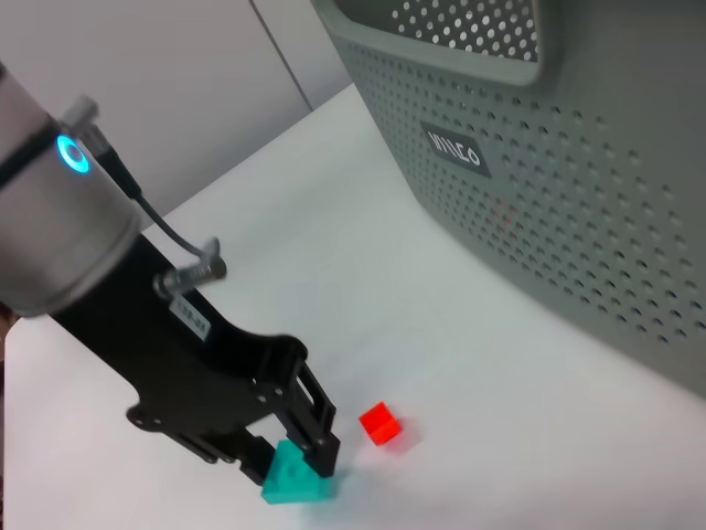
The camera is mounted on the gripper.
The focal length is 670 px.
What's the camera's distance to the red block located at (x=381, y=425)?

About 13.0 in.

How much is the width of the red block located at (x=381, y=425)?

About 0.6 in.

